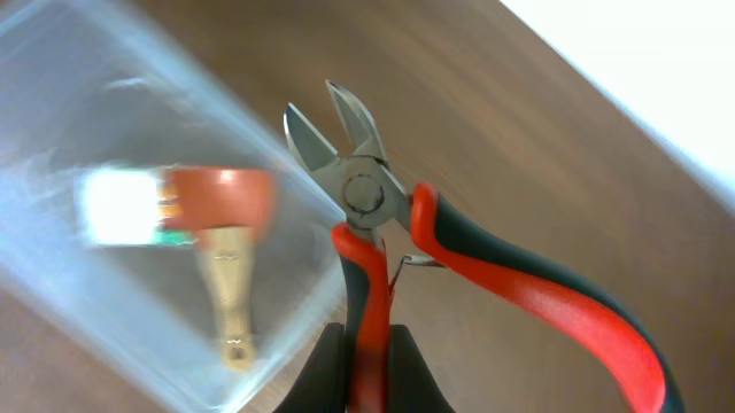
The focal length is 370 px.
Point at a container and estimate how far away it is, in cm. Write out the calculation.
Position in the image: (110, 101)
Edge pixels: (36, 308), (227, 94)
Size in pixels = sqrt((227 - 36)^2 + (308 - 94)^2) = 287 px
Actual size: about 26.8 cm
Distance from the camera = focal length * actual size / size in pixels = 370 * 26.8 / 287 = 34.6 cm
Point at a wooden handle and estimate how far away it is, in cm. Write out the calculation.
Position in the image: (231, 241)
Edge pixels: (227, 227), (228, 366)
Size in pixels = sqrt((228 - 227)^2 + (366 - 227)^2) = 139 px
Actual size: about 13.4 cm
Distance from the camera = focal length * actual size / size in pixels = 370 * 13.4 / 139 = 35.7 cm
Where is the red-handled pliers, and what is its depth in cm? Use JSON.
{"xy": [384, 365], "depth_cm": 7.3}
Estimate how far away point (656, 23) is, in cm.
35.3
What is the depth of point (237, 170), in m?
0.350
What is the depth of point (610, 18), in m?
0.377
